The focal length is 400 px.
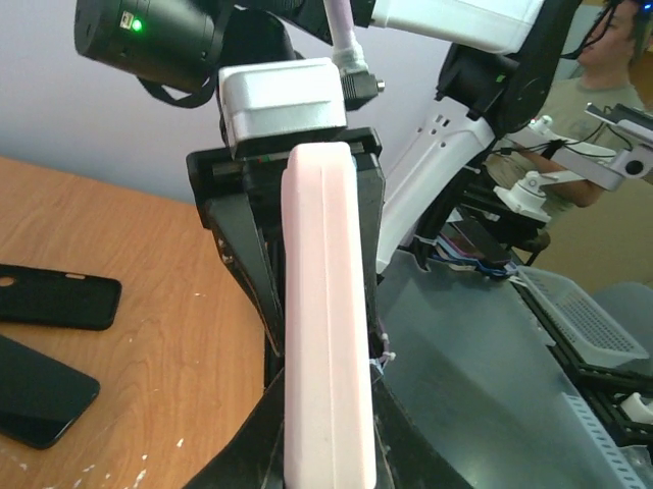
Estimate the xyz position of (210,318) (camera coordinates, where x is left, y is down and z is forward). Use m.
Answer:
(0.143, 0.092, 0.506)

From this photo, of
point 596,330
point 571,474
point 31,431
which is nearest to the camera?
point 31,431

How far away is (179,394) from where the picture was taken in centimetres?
40.7

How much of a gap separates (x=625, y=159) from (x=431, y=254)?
36.4cm

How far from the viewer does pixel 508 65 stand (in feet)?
1.187

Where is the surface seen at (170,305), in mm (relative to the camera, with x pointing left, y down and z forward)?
(191, 75, 500)

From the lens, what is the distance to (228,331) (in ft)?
1.637

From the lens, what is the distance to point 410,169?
423mm

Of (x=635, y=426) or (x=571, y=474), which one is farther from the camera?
(x=635, y=426)

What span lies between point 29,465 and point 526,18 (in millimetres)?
544

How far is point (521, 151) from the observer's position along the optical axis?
71.6cm

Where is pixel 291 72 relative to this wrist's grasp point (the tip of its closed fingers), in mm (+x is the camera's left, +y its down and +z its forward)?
(12, -95, 43)

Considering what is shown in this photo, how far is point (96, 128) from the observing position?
0.657 metres

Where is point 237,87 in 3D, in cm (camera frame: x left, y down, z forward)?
(2.9, -5.4, 13.6)

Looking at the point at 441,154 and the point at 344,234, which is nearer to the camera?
the point at 344,234

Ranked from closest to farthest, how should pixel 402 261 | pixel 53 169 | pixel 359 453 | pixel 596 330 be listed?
pixel 359 453 < pixel 53 169 < pixel 402 261 < pixel 596 330

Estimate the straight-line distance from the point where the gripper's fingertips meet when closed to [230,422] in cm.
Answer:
35.4

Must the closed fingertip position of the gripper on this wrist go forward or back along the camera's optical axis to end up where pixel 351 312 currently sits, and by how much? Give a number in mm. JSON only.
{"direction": "back", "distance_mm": 32}

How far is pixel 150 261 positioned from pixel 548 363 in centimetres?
68.5

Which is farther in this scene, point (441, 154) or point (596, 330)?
point (596, 330)

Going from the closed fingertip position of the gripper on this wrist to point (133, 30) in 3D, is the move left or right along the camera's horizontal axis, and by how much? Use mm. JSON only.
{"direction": "left", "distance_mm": 91}

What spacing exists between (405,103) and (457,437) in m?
0.530

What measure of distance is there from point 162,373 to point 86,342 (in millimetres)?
86

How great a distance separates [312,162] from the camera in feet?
0.251

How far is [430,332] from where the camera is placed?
25.60 inches

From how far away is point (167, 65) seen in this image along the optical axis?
20.4cm

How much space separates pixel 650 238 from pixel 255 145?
280.9 cm
